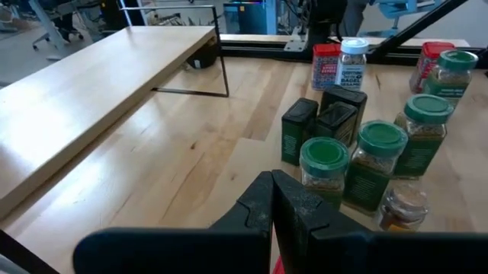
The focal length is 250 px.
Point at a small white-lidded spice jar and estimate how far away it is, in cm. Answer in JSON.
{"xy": [354, 46], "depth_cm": 41.8}
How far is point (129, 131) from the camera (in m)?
0.475
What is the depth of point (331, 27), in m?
0.587
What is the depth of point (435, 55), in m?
0.425
